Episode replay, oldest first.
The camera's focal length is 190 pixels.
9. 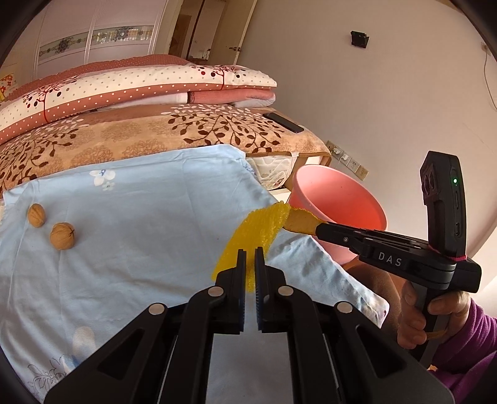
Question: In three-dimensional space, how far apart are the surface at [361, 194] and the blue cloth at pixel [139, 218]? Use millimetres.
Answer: 457

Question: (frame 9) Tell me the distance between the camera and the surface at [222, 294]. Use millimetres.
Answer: 74

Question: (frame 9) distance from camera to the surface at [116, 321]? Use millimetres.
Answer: 125

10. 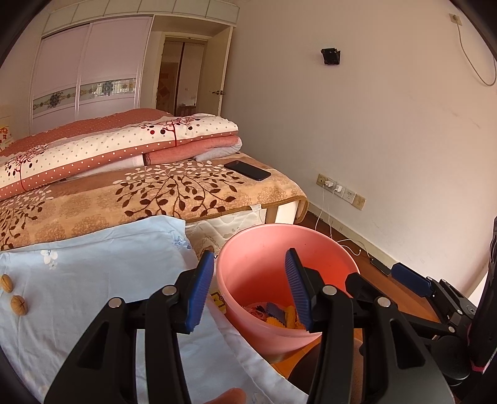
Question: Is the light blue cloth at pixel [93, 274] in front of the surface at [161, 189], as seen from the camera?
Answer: Yes

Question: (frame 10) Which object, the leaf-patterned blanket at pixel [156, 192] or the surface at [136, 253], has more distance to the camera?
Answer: leaf-patterned blanket at pixel [156, 192]

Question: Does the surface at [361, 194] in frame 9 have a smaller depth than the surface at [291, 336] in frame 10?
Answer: No

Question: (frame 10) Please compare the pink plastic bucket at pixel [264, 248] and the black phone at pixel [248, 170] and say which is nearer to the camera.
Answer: pink plastic bucket

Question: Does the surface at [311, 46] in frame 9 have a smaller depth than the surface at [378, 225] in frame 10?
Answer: No

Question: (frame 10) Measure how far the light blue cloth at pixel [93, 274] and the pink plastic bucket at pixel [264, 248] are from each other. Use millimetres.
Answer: 322

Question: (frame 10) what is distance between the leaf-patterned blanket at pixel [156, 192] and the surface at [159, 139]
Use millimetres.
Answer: 208

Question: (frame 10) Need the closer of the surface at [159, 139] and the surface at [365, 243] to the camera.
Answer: surface at [159, 139]

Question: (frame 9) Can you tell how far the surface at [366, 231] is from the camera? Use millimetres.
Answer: 182

